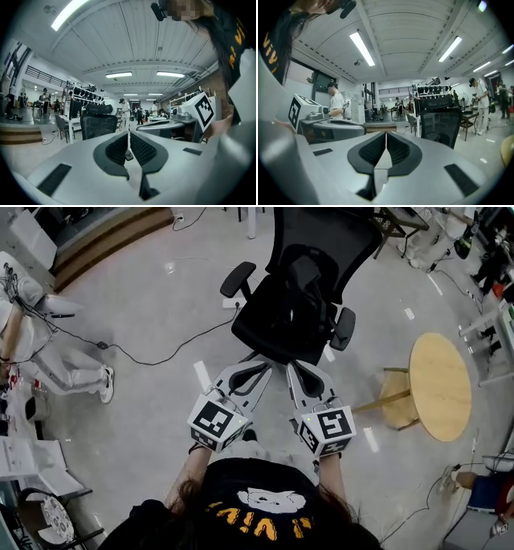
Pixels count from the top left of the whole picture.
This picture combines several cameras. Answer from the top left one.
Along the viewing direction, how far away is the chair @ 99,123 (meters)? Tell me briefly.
The distance from the camera to the chair @ 99,123 is 0.781 m.
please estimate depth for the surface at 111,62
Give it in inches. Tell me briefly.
Relative to the camera, the surface at 111,62 sits at a depth of 83.2 in.
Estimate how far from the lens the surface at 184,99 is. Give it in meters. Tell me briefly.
Relative to the camera, the surface at 184,99 sits at a depth of 2.650 m.
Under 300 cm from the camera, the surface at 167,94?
No
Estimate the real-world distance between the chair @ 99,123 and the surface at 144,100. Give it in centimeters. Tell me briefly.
From the chair @ 99,123 to the surface at 144,100 it is 494.6 cm.
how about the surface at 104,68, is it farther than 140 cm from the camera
Yes
